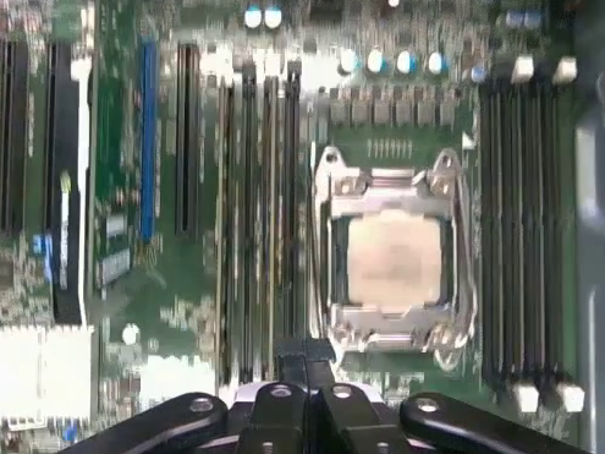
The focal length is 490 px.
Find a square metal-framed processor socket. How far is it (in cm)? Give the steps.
Pixel: (391, 262)
Opposite edges: (393, 350), (395, 168)
Span in the image = sqrt((395 - 393)^2 + (350 - 168)^2) = 182 px
Physical span: about 8.4 cm
Distance from the camera = focal length * physical span / span in the image = 490 * 8.4 / 182 = 22.6 cm
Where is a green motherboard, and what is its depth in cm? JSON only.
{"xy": [115, 241], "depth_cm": 17.9}
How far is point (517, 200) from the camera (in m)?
0.228
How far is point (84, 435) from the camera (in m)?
0.221
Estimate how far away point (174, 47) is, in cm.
23.1
